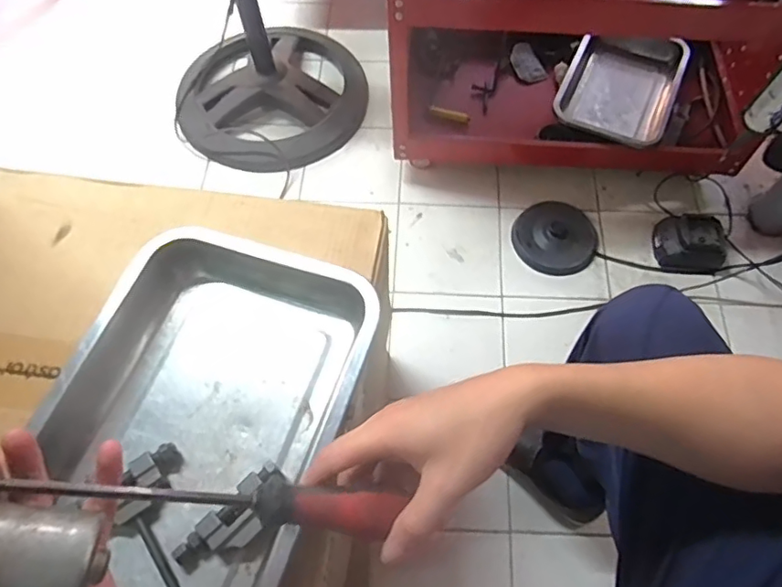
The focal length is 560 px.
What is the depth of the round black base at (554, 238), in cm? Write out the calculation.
Edge pixels: (511, 238), (598, 238)
Actual size ~ 17.0 cm
Apparent size = 598 - 511 = 87 px
Depth = focal length * actual size / apparent size = 560 * 17.0 / 87 = 109.4 cm
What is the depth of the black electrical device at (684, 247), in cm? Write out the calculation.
Edge pixels: (651, 243), (727, 243)
Actual size ~ 14.0 cm
Apparent size = 727 - 651 = 76 px
Depth = focal length * actual size / apparent size = 560 * 14.0 / 76 = 103.2 cm
